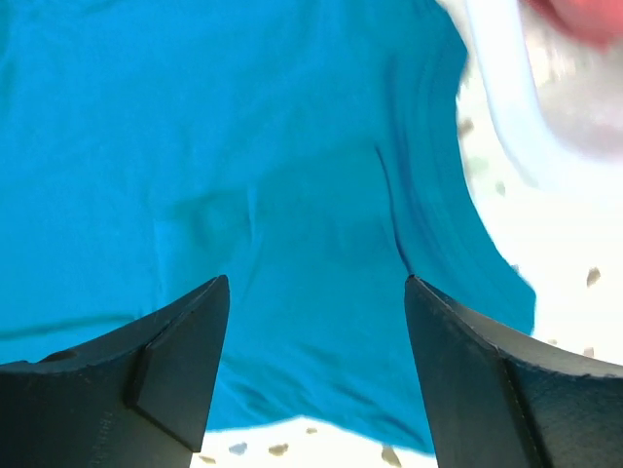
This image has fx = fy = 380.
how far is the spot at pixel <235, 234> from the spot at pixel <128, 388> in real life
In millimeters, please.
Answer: 182 mm
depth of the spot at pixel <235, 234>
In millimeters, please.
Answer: 249 mm
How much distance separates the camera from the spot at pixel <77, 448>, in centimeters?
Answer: 6.1 cm
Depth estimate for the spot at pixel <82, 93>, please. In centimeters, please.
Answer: 24.4 cm
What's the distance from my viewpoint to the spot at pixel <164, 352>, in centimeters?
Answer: 8.7 cm
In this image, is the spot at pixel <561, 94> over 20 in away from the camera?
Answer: no
